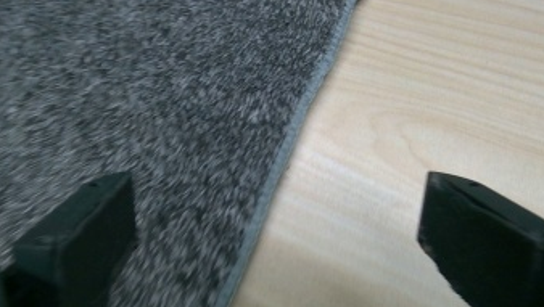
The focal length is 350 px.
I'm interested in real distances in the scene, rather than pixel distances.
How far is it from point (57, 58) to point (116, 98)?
4.7cm

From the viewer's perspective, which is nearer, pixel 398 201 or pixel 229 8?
pixel 398 201

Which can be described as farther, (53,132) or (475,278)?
(53,132)

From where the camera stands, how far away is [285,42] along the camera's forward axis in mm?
183

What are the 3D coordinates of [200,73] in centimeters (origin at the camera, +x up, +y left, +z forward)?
(4.0, 3.6, 17.2)

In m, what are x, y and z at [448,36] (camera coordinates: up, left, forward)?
(0.061, -0.091, 0.190)

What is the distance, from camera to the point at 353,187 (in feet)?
0.480

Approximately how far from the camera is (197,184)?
0.468ft

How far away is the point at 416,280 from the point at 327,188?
4.6 centimetres

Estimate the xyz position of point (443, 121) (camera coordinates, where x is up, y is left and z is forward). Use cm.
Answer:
(1.4, -7.7, 16.3)

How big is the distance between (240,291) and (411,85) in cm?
12.3

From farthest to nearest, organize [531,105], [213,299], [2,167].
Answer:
[531,105] > [2,167] > [213,299]

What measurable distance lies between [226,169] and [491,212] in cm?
9.7

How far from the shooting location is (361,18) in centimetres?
19.7

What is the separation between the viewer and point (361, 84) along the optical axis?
17.4 centimetres

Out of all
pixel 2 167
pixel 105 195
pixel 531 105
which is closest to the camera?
pixel 105 195

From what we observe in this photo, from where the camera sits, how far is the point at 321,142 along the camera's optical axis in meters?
0.157

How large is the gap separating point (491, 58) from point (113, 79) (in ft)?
0.618

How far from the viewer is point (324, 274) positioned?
0.129 meters

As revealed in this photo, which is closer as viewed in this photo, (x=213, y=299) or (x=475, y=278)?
(x=475, y=278)

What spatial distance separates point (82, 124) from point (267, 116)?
0.086 metres

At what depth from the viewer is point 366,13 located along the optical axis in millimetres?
199

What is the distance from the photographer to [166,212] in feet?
0.432
